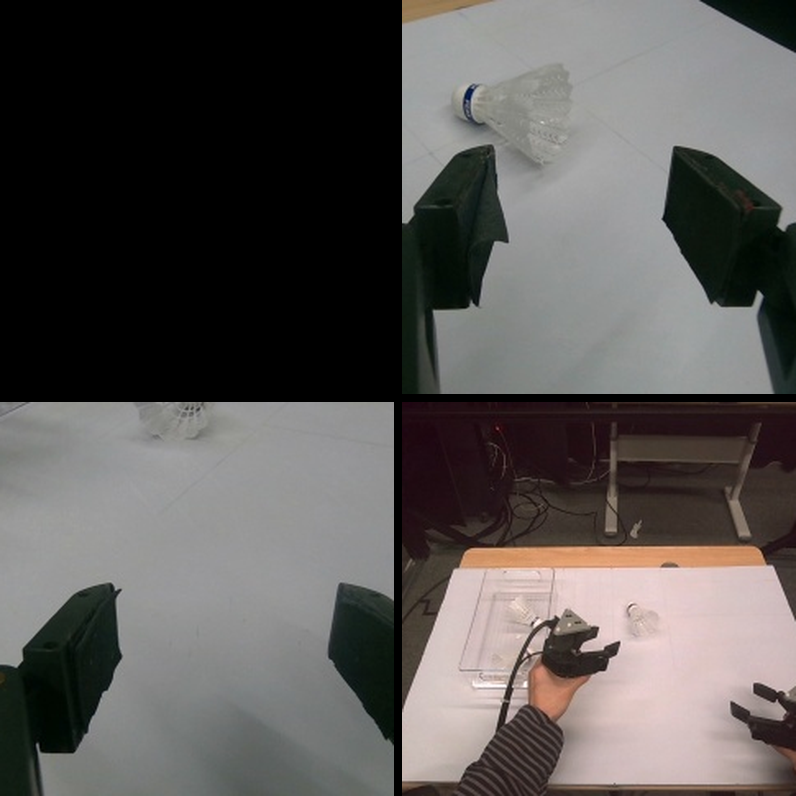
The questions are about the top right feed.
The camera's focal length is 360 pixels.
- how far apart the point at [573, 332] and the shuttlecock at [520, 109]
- 125 mm
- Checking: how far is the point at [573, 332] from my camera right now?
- 175 mm
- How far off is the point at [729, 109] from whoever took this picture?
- 331 mm
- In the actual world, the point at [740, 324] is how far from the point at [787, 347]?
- 139 mm
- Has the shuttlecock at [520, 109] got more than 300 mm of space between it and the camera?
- Nope
